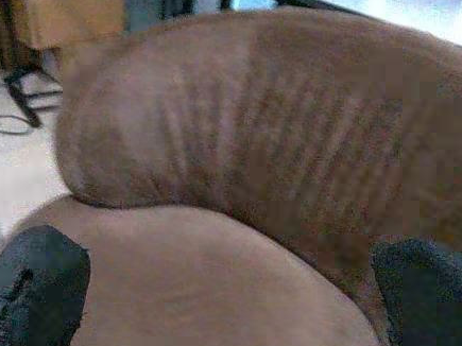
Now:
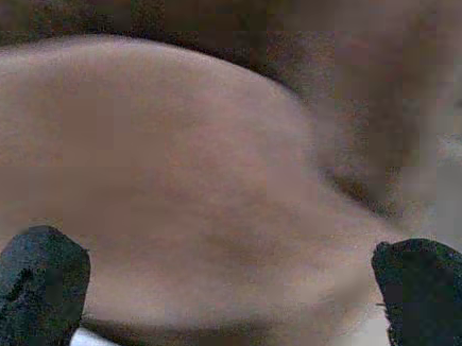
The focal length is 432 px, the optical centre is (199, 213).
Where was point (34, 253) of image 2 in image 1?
on the gripper
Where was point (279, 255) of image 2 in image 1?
out of view
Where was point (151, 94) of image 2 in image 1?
[245, 322]
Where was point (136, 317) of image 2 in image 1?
out of view
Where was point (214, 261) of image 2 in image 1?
out of view
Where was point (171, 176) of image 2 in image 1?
out of view
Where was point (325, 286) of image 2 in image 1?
out of view
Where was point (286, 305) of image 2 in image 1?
out of view
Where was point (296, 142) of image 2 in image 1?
out of view
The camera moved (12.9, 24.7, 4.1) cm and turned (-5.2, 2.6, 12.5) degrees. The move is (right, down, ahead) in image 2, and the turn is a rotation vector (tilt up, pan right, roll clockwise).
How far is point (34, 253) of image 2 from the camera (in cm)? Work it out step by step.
In image 1: it moves with the camera, so can't triangulate
Estimated depth ≈ 8.4 cm
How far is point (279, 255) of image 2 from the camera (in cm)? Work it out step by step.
In image 1: out of view, so can't triangulate
Estimated depth ≈ 41.2 cm
